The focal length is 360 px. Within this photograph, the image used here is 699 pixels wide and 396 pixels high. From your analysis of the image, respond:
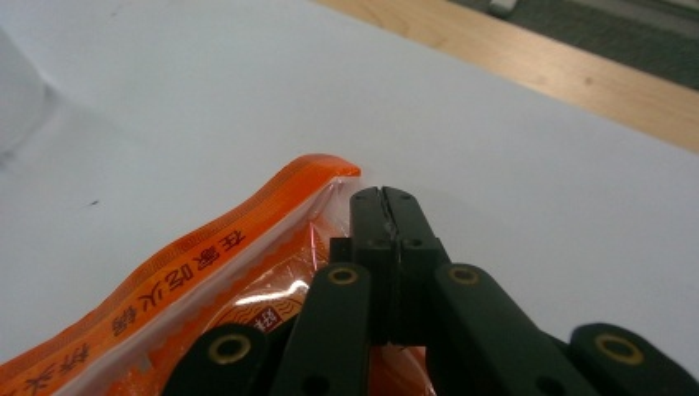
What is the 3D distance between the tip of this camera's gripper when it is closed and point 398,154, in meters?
0.037

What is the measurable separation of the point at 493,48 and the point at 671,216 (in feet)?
0.373

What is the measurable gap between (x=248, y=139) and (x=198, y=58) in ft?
0.164

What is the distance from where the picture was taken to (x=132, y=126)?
142 mm

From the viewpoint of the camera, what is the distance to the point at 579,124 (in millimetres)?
147

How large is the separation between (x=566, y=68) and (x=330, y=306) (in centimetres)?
19.2

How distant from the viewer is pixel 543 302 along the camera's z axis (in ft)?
0.382

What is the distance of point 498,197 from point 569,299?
0.134ft

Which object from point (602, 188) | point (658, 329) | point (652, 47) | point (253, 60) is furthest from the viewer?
point (652, 47)

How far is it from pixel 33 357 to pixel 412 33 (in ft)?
0.656

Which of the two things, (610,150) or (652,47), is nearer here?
(610,150)

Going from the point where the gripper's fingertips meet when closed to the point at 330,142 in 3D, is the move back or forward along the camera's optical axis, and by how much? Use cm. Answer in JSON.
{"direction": "forward", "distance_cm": 2.8}

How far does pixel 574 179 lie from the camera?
136mm

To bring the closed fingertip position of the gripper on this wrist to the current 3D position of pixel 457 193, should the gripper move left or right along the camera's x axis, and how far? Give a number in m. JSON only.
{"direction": "right", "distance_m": 0.031}

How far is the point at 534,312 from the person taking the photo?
0.378 ft

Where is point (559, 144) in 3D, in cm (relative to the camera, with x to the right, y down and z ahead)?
(8.4, -2.1, 14.2)

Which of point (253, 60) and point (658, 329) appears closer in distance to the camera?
point (658, 329)

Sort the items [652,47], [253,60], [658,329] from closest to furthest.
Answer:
[658,329] < [253,60] < [652,47]

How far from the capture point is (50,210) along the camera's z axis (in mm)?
127

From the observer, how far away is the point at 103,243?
0.122m

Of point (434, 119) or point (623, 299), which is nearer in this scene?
point (623, 299)

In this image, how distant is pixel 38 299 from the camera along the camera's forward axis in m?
0.114

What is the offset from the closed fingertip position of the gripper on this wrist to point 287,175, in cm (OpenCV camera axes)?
(-3.0, -1.4, 1.3)

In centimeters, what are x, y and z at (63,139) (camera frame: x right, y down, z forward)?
(-11.2, -2.3, 13.9)

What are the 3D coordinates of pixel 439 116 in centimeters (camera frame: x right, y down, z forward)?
(3.7, -3.3, 14.7)

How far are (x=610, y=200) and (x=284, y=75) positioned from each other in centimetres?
13.8

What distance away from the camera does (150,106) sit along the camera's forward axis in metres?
0.146
